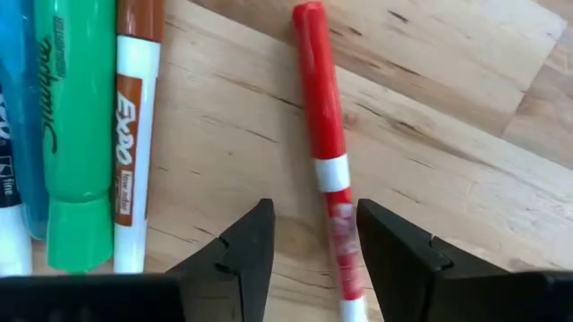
Relative to the jaws and in their own frame, the red marker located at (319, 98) is 0.2 centimetres to the left, 4.3 centimetres up and 0.8 centimetres back.
